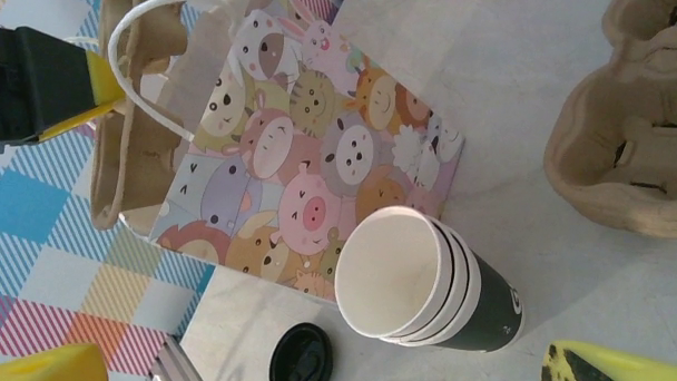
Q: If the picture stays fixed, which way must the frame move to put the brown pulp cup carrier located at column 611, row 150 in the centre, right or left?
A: right
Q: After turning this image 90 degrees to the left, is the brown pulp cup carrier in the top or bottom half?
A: top
